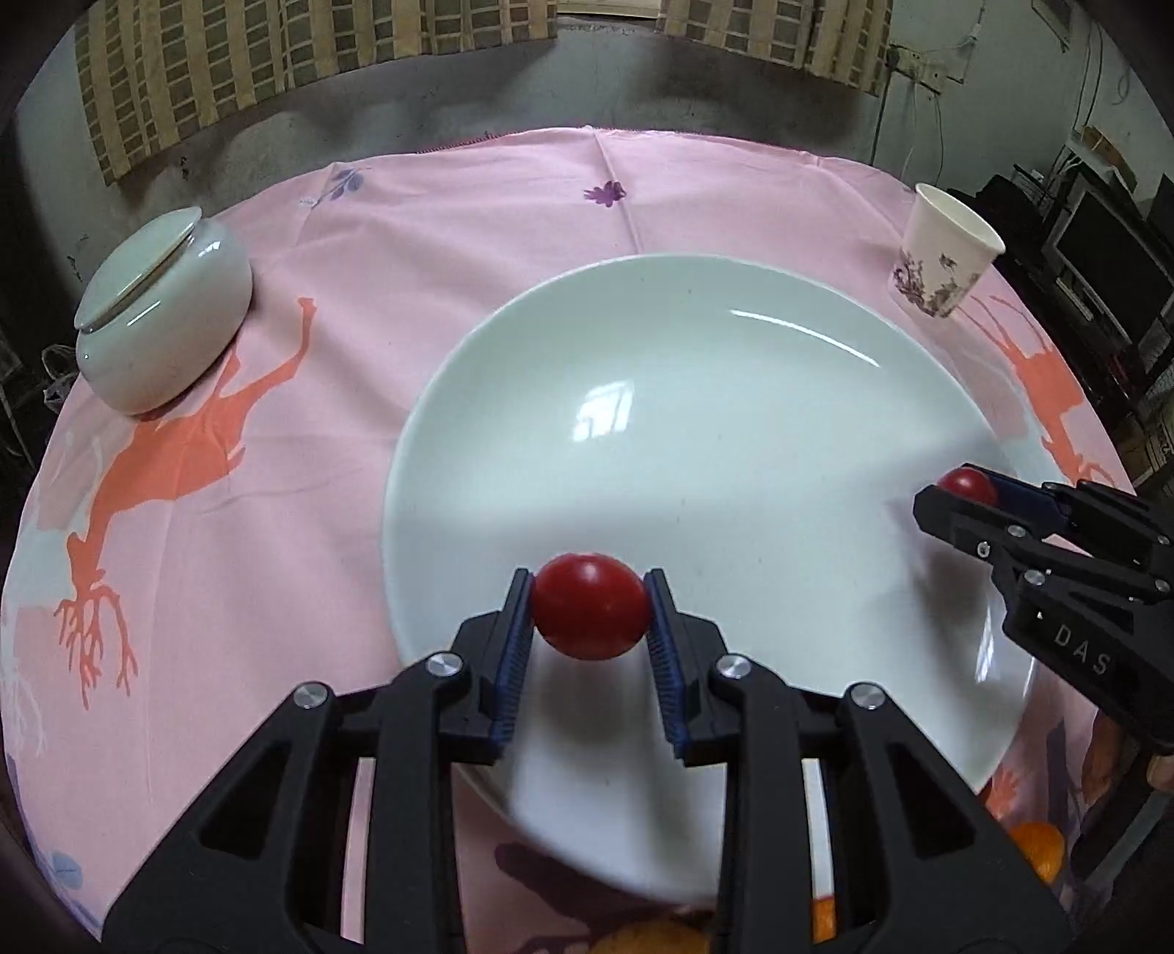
**Question:** If the arm picks up the glossy red tomato at 588,604 and sets it down on the paper cup, is its sideways motion in the image leftward?
**Answer:** No.

**Question:** Panning a tight window horizontally from the glossy red tomato at 588,604 toward the paper cup: is that a pan to the left or right?
**Answer:** Right.

**Question:** Applying a synthetic depth-of-field filter focused right near the lens, which would lose more detail, the glossy red tomato at 588,604 or the paper cup?
**Answer:** The paper cup.

**Question:** If this photo were flipped upside down, would the paper cup appear above the glossy red tomato at 588,604?
**Answer:** No.

**Question:** If the photo is trimmed a little at a time from the bottom, which of the glossy red tomato at 588,604 or the paper cup gets cut off first?
**Answer:** The glossy red tomato.

